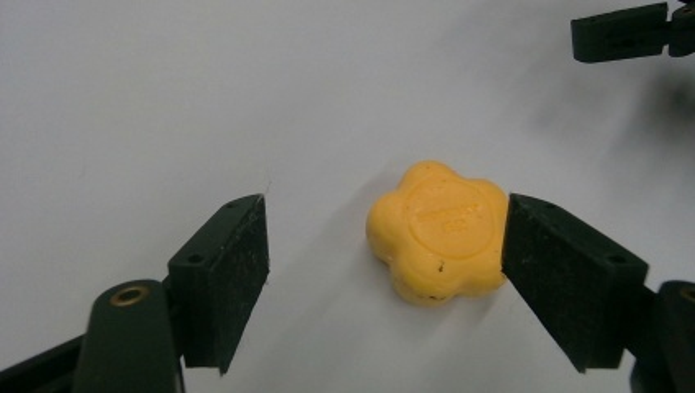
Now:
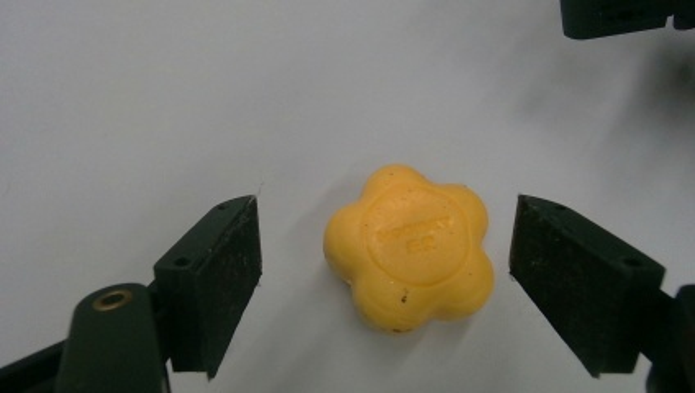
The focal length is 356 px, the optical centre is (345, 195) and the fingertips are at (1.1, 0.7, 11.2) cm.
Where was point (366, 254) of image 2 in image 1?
[407, 231]
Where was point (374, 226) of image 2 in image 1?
[414, 209]
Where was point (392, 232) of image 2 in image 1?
[429, 214]
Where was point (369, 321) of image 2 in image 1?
[407, 290]
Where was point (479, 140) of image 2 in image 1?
[497, 146]
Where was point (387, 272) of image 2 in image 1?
[426, 246]
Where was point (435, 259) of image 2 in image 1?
[466, 238]
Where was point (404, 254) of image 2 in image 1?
[440, 233]
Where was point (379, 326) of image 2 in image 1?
[417, 294]
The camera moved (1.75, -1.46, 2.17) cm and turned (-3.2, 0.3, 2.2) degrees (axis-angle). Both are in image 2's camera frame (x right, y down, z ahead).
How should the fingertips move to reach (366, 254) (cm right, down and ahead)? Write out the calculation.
Match in image 1: (407, 231)
Lens distortion: small
With the camera's turn undone = (407, 231) rotated by (3.2, -0.3, -2.2) degrees = (406, 209)
Disparity in y = 209 - 254 = -45 px
Pixels from centre = 209 - 195 = 14 px
Depth = (focal length · move down - pixels from centre · move ahead) / disparity = (356 · (-1.46) - 14 · 2.17) / (-45) = (-519.76 - 30.38) / (-45) = -550.14 / (-45) = 12.2 cm
Right of the camera = (x - centre x) · depth / focal length = (366 - 345) · 12.2 / 356 = 0.7 cm
Down from the camera = (y - centre y) · depth / focal length = (254 - 195) · 12.2 / 356 = 2.0 cm
Offset = (right, down, depth) - fingertips = (0.7, 2.0, 12.2) - (1.1, 0.7, 11.2) = (-0.4, 1.3, 1.0) cm
Between the fingers? maybe
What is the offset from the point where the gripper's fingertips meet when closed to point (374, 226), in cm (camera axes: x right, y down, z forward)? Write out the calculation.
Match in image 1: (414, 209)
Lens distortion: small
With the camera's turn undone = (414, 209) rotated by (3.2, -0.3, -2.2) degrees = (412, 186)
Disparity in y = 186 - 226 = -40 px
Pixels from centre = 186 - 195 = -9 px
Depth = (focal length · move down - pixels from centre · move ahead) / disparity = (356 · (-1.46) - (-9) · 2.17) / (-40) = (-519.76 - (-19.53)) / (-40) = -500.23 / (-40) = 12.5 cm
Right of the camera = (x - centre x) · depth / focal length = (374 - 345) · 12.5 / 356 = 1.0 cm
Down from the camera = (y - centre y) · depth / focal length = (226 - 195) · 12.5 / 356 = 1.1 cm
Offset = (right, down, depth) - fingertips = (1.0, 1.1, 12.5) - (1.1, 0.7, 11.2) = (-0.1, 0.4, 1.3) cm
Between the fingers? maybe
